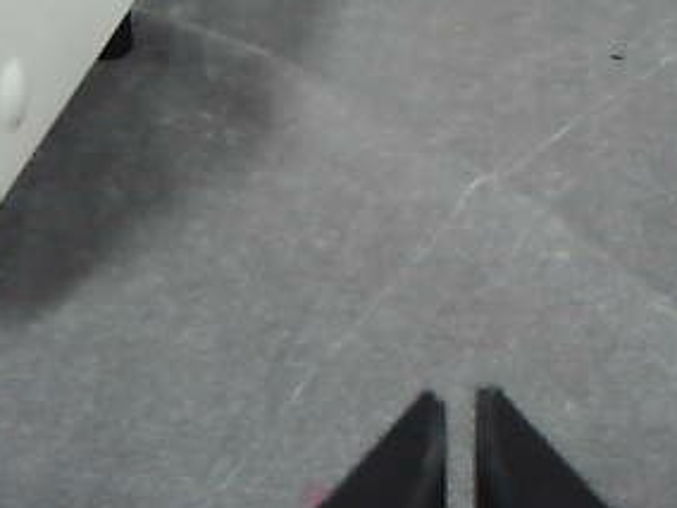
The range from the camera to the spot at pixel (396, 325) is 30.5 centimeters.
From the viewpoint of this photo, the spot at pixel (187, 440) is 27.3 centimeters away.
The spot at pixel (630, 316) lies at roughly 30.7 centimeters from the camera.
From the camera's viewpoint, the farther of the spot at pixel (635, 48) and the spot at pixel (661, 449) is the spot at pixel (635, 48).
The distance between the camera and the spot at pixel (570, 63) comes out to 42.5 centimeters.
